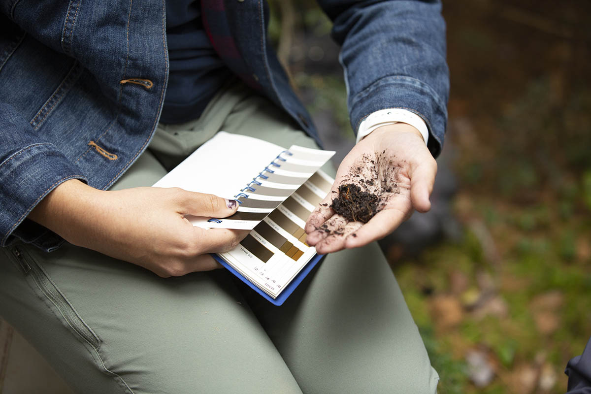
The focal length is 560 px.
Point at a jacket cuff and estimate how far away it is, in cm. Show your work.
Position in the image: (404, 100)
Edges: (357, 93), (446, 118)
Size in the image = √((446 - 357)² + (118 - 93)²) = 92 px
Real size ≈ 10.2 cm
Depth = focal length · real size / size in the image = 560 · 10.2 / 92 = 62.1 cm
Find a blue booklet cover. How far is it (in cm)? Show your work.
Position in the image: (284, 290)
Edges: (213, 257), (302, 280)
Size in the image = √((302 - 213)² + (280 - 257)²) = 92 px
Real size ≈ 9.1 cm
Depth = focal length · real size / size in the image = 560 · 9.1 / 92 = 55.4 cm
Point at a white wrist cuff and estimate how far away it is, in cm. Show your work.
Position in the image: (392, 120)
Edges: (361, 122), (424, 121)
Size in the image = √((424 - 361)² + (122 - 121)²) = 63 px
Real size ≈ 6.8 cm
Depth = focal length · real size / size in the image = 560 · 6.8 / 63 = 60.4 cm
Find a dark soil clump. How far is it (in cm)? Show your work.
Position in the image: (355, 204)
Edges: (334, 198), (377, 210)
Size in the image = √((377 - 334)² + (210 - 198)²) = 45 px
Real size ≈ 4.3 cm
Depth = focal length · real size / size in the image = 560 · 4.3 / 45 = 53.5 cm
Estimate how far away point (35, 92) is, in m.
0.585
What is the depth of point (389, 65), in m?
0.626
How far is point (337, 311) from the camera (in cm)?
58.1
